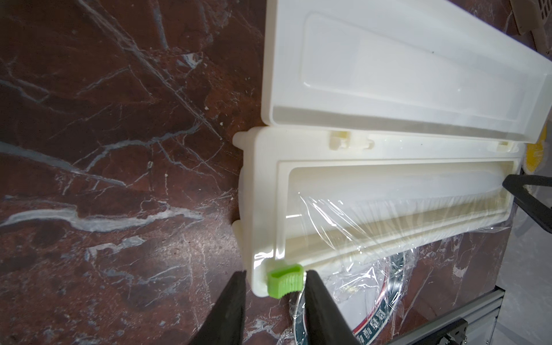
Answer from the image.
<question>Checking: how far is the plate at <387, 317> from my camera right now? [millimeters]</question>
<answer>291 mm.</answer>
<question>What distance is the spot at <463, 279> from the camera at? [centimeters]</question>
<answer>41.1 cm.</answer>
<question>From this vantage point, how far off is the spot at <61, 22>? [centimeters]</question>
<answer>11.4 cm.</answer>
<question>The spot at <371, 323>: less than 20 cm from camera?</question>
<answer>Nope.</answer>
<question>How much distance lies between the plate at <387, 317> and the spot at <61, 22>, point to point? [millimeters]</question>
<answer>450 mm.</answer>
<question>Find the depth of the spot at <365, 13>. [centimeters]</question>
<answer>10.1 cm.</answer>
